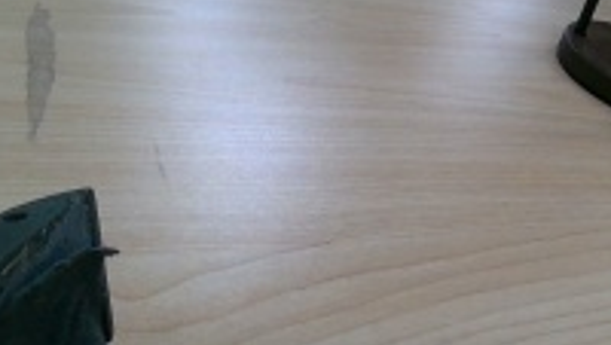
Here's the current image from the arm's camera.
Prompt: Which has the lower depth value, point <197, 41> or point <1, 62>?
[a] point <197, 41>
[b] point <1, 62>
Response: b

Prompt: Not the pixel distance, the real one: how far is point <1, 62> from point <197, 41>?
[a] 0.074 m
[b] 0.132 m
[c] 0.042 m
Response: a

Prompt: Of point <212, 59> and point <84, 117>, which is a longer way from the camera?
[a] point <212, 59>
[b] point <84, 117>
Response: a

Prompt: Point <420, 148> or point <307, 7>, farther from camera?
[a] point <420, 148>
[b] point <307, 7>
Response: b

